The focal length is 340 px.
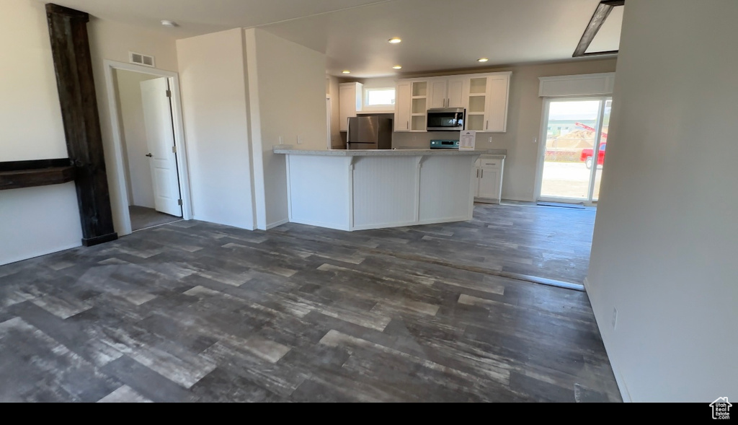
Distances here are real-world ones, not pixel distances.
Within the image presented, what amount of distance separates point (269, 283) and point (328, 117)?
517 cm

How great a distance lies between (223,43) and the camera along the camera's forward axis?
436cm

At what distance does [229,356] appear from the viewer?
6.70 ft

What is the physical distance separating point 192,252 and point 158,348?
1884mm

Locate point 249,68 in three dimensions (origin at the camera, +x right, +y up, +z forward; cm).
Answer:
(-153, 183, 432)

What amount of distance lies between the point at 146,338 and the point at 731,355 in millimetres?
2818

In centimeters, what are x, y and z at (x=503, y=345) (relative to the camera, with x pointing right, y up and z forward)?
(85, -84, 213)

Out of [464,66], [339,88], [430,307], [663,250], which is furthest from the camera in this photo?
[339,88]

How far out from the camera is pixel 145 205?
239 inches

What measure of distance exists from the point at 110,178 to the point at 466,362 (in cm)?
460

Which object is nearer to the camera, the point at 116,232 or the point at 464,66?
the point at 116,232

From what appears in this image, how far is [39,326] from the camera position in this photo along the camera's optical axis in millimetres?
2342

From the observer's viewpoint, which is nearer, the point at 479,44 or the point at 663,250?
the point at 663,250

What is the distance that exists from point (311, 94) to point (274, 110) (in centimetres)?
90

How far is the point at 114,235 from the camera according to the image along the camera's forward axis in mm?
4250

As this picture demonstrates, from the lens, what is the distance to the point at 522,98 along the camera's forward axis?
6.46 m

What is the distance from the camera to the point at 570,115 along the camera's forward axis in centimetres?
633

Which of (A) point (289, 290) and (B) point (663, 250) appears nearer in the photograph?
(B) point (663, 250)

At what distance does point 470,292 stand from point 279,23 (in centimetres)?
366

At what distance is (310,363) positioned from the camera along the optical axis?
1971 mm

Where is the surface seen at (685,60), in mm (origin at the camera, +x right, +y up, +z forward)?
(1311, 629, 1398)

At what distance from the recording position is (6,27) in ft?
10.8

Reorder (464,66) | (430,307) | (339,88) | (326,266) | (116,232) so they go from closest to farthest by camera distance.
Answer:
(430,307) < (326,266) < (116,232) < (464,66) < (339,88)
